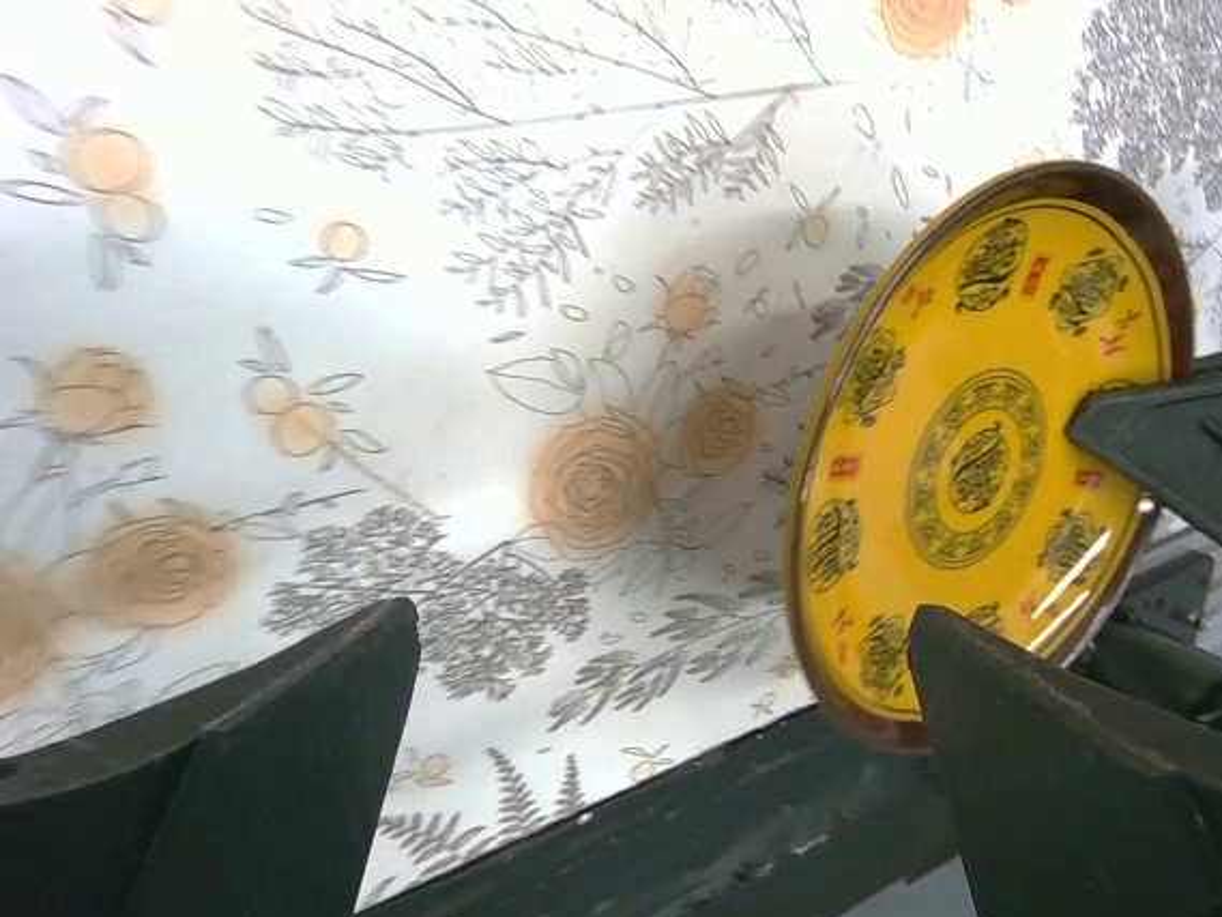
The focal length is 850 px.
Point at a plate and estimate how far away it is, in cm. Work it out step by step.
Location: (941, 488)
Edge pixels: (913, 748), (1053, 163)
Apparent size = sqrt((1053 - 913)^2 + (748 - 163)^2) = 602 px
True size: about 14.4 cm
Depth = focal length * true size / apparent size = 850 * 14.4 / 602 = 20.3 cm
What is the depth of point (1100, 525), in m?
0.254
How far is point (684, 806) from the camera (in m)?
0.297
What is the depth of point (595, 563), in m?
0.241
